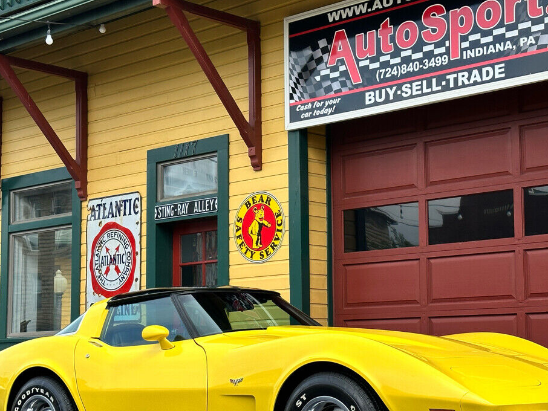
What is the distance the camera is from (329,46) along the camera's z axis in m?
10.2

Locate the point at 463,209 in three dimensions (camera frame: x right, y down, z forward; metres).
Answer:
(1.82, 0.04, 9.58)

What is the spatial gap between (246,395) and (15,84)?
743cm

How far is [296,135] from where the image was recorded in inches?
412

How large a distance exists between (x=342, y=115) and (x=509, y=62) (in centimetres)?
190

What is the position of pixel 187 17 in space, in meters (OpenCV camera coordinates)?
(-1.03, -2.25, 11.90)

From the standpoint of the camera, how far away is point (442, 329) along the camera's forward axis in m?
9.57

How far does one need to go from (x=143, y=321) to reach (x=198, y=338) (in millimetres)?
601

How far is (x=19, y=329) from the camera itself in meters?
14.0

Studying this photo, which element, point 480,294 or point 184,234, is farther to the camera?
point 184,234

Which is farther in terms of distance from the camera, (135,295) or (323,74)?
(323,74)

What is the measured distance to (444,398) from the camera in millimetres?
5206

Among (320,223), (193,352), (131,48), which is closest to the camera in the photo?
(193,352)

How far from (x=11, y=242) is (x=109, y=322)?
740 centimetres

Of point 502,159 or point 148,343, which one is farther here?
point 502,159

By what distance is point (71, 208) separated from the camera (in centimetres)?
1336

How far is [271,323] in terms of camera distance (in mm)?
7015

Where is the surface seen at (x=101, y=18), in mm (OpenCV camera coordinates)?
(-1899, -2066, 11005)

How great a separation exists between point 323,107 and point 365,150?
70cm

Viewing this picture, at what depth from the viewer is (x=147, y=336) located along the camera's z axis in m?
6.44

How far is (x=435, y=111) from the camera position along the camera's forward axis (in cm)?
994

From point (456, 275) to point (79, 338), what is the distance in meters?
3.90

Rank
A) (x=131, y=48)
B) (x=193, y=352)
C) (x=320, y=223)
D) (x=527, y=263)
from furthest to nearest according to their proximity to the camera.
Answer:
(x=131, y=48)
(x=320, y=223)
(x=527, y=263)
(x=193, y=352)
